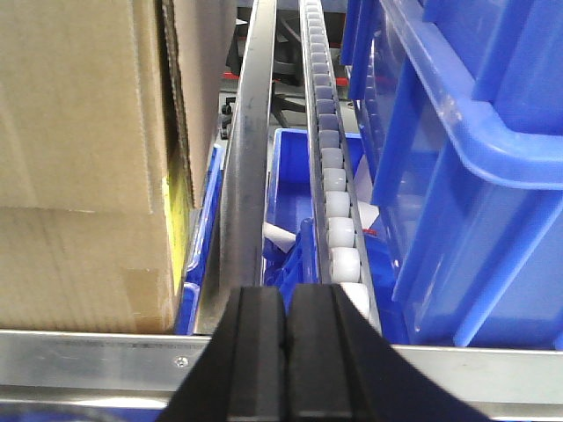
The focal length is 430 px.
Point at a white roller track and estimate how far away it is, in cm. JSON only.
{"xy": [339, 221], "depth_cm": 38.7}
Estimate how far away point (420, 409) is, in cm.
6.6
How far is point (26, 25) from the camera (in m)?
0.146
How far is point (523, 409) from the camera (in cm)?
32.0
